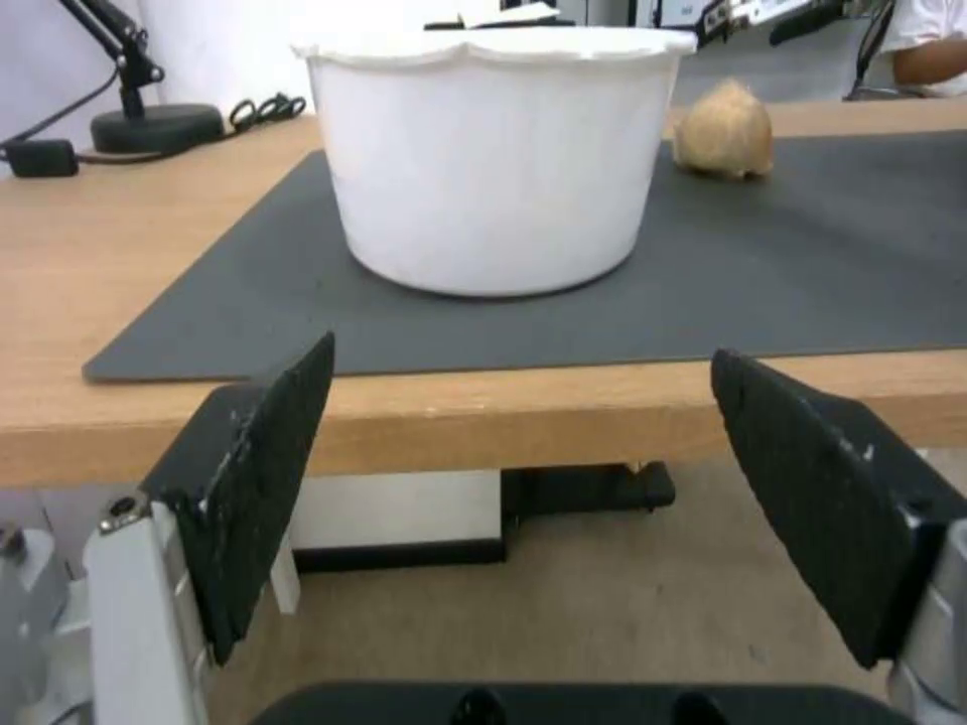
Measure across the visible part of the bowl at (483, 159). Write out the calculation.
Physical size: about 17.3 cm
Opposite edges: (325, 153), (654, 166)
Size in the image = sqrt((654 - 325)^2 + (166 - 153)^2) = 329 px
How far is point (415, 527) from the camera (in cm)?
108.1
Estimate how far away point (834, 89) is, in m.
2.865
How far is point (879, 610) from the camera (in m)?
0.077
